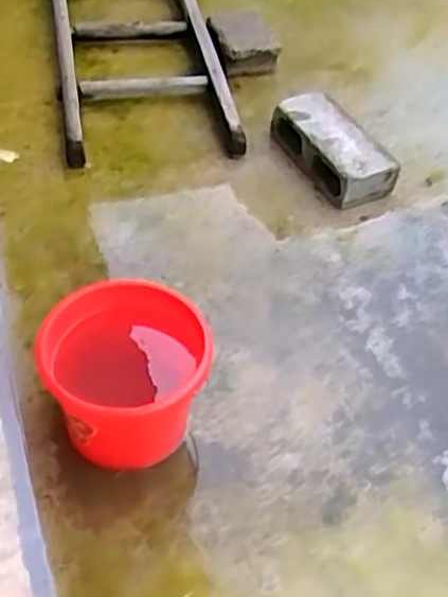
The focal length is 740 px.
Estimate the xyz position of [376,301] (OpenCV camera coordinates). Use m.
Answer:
(0.358, 0.008, 1.740)

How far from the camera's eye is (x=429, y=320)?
171.6 cm

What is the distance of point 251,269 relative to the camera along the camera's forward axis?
1762 mm

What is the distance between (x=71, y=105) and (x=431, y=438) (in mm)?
1239

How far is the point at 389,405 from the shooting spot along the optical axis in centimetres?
158.5

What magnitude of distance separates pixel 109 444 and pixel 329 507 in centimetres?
44.5

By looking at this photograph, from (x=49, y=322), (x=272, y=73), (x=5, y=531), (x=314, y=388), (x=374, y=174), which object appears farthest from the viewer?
(x=272, y=73)

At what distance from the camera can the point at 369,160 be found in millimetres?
1882

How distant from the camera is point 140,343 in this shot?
4.536ft

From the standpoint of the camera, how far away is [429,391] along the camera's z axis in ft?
5.292

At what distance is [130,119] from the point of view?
201.8 centimetres

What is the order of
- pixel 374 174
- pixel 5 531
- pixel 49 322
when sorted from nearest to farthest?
pixel 5 531
pixel 49 322
pixel 374 174

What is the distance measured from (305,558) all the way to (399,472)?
0.906 ft

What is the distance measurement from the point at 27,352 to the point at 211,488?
502mm

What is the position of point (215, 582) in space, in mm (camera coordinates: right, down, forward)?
(-15, 511, 1311)

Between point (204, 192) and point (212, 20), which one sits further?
point (212, 20)

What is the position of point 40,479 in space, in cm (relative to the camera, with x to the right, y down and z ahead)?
(-34.7, 34.3, 139.0)

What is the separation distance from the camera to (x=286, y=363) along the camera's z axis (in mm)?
1634

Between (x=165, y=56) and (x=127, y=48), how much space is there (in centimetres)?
11.0

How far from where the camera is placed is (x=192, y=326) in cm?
139.8

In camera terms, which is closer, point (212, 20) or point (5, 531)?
point (5, 531)

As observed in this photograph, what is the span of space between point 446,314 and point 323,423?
1.392 feet
